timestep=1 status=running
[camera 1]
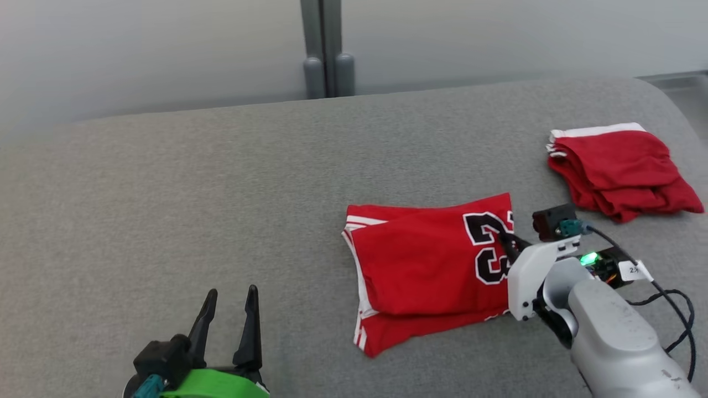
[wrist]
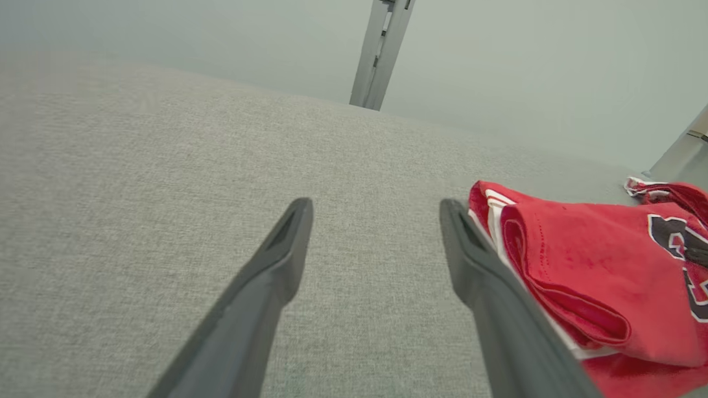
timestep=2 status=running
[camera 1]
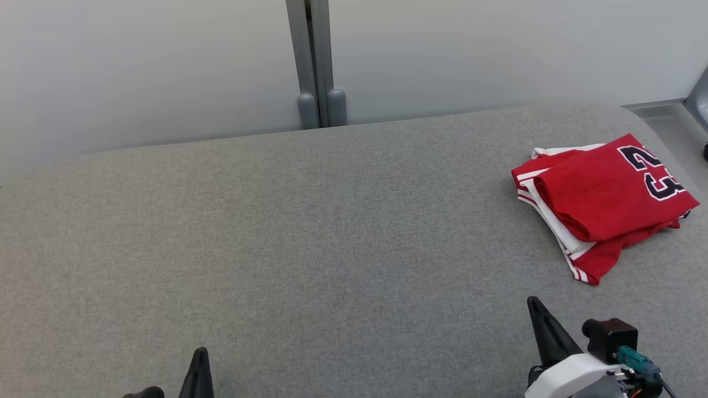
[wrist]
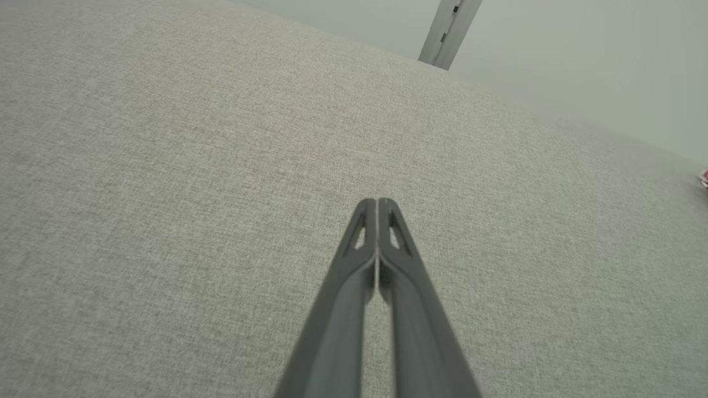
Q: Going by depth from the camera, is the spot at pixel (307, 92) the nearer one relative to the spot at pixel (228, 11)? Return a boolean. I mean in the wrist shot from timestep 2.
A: true
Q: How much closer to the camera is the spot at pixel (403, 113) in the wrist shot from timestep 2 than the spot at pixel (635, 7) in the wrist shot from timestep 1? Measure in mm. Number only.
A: 363
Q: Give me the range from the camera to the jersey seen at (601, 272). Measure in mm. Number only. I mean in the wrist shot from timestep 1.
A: 215
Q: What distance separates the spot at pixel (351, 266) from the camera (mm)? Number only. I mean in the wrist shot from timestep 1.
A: 210
